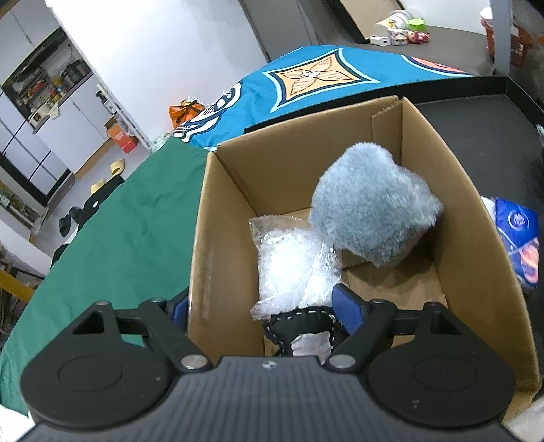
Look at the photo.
camera-to-green cloth seen at (136, 221) distance (cm) = 36
the box seen at (299, 143) depth (from camera) (cm) = 18
distance camera to the fluffy blue-grey plush seen at (371, 207) (cm) = 12
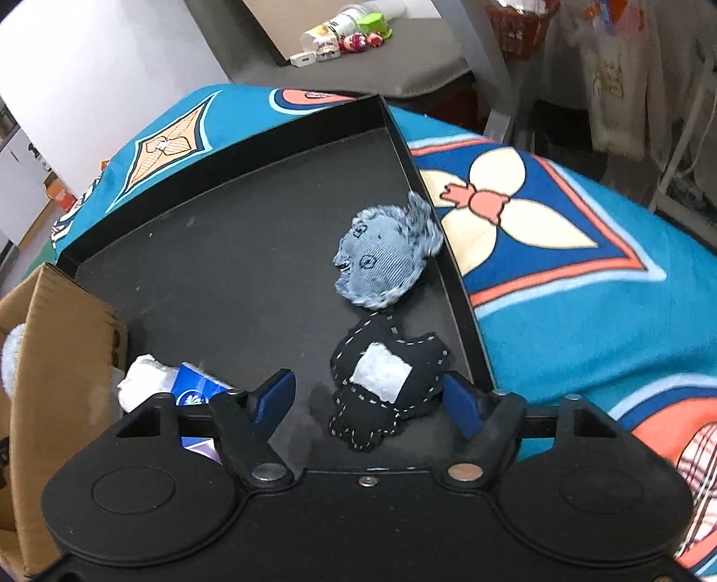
camera-to-denim soft toy seen at (386, 260) distance (cm) = 17
the patterned blue blanket seen at (583, 291) depth (from camera) (cm) = 16
distance camera to the blue tissue pack seen at (197, 390) (cm) = 16
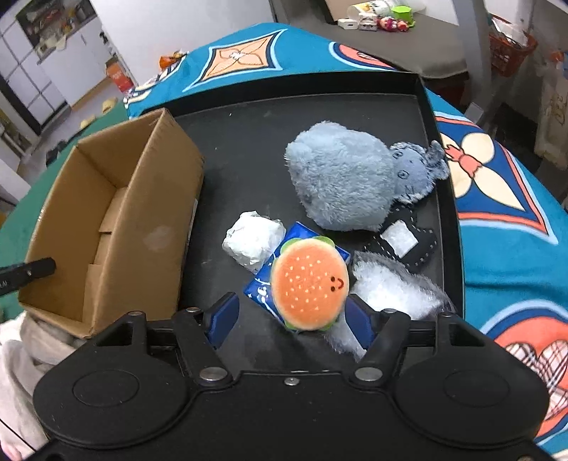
camera-to-black tray seen at (445, 183) distance (cm) = 19
the blue packet seen at (259, 283) depth (from camera) (cm) = 19
distance camera to the grey-blue plush seen at (340, 181) (cm) = 16
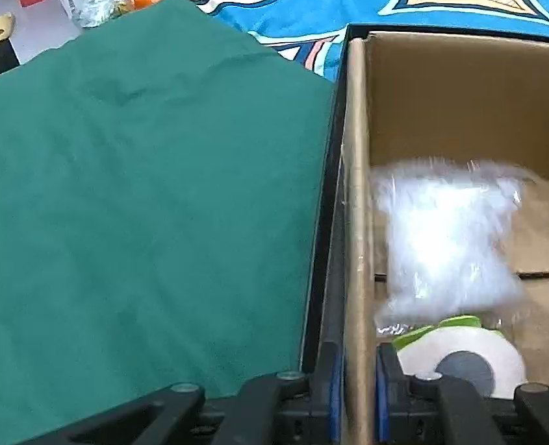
camera-to-pixel (457, 247) distance (cm) = 20
pixel (164, 152) depth (from camera) (cm) = 33
distance camera to the green cloth seen at (73, 207) (cm) = 31
